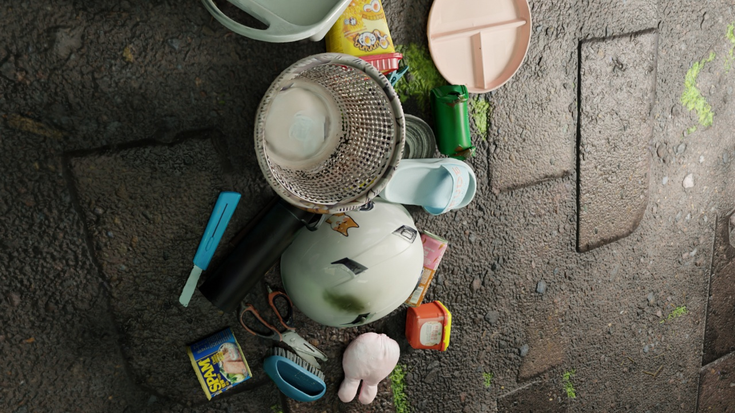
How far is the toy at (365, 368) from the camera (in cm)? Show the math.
Edge pixels: (386, 334), (342, 401)
Physical span across the line of sight ≈ 16.2 cm
Span in pixels = √((386 − 342)² + (401 − 334)²) = 80 px
Focal length ≈ 530 px
Depth = focal length × physical span ÷ span in pixels = 530 × 16.2 ÷ 80 = 107.3 cm
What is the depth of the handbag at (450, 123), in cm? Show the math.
Edge pixels: (448, 85), (457, 159)
Physical span across the line of sight ≈ 13.6 cm
Span in pixels = √((457 − 448)² + (159 − 85)²) = 75 px
Depth = focal length × physical span ÷ span in pixels = 530 × 13.6 ÷ 75 = 96.1 cm
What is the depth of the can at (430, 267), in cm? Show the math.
Edge pixels: (433, 234), (417, 306)
Physical span across the line of sight ≈ 14.9 cm
Span in pixels = √((433 − 417)² + (306 − 234)²) = 74 px
Depth = focal length × physical span ÷ span in pixels = 530 × 14.9 ÷ 74 = 106.7 cm
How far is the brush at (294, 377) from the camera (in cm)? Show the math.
Edge pixels: (265, 357), (322, 395)
Physical span across the line of sight ≈ 12.9 cm
Span in pixels = √((322 − 265)² + (395 − 357)²) = 69 px
Depth = focal length × physical span ÷ span in pixels = 530 × 12.9 ÷ 69 = 99.1 cm
